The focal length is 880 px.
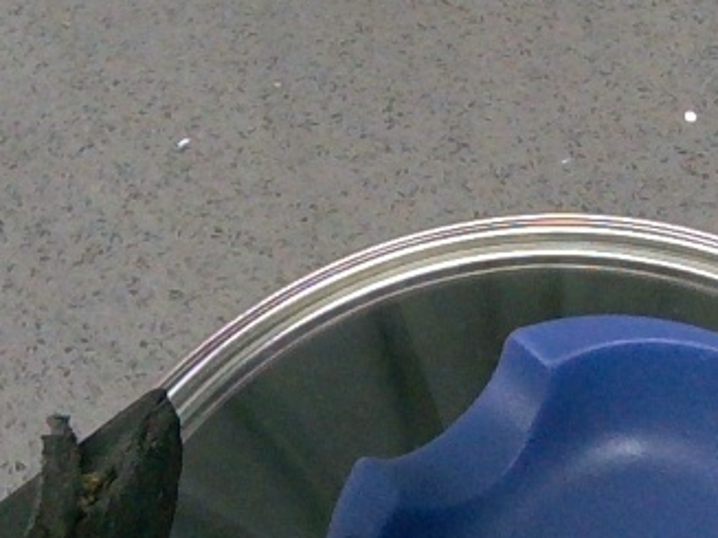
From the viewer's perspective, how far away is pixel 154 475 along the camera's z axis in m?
0.093

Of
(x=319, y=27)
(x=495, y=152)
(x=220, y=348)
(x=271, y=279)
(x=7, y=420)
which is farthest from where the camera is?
(x=319, y=27)

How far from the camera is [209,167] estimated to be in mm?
317

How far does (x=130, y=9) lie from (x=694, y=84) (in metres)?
0.235

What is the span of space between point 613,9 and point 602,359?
0.975 feet

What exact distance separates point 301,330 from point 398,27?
0.232 metres

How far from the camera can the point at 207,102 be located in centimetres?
33.9

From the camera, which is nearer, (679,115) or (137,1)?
(679,115)

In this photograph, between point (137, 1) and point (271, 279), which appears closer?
point (271, 279)

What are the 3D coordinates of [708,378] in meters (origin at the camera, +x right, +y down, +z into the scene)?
(0.036, 0.011, 0.088)

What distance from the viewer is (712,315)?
15.1cm

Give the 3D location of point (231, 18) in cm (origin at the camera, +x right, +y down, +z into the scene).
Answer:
(-5.2, -10.4, 37.1)

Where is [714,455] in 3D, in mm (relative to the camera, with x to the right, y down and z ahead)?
(37, 19, 87)

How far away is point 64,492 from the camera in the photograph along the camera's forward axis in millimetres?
82

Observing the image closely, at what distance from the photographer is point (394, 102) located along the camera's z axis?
0.328 meters

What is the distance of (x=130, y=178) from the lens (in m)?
0.318

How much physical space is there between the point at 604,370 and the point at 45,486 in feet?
0.180

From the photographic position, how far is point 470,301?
0.525ft

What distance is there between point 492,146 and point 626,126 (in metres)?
0.049

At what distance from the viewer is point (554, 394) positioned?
89 millimetres

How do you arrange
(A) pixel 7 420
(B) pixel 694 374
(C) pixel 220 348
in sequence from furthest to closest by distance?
(A) pixel 7 420, (C) pixel 220 348, (B) pixel 694 374

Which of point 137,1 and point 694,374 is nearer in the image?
point 694,374

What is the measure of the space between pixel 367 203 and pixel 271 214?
1.28 inches
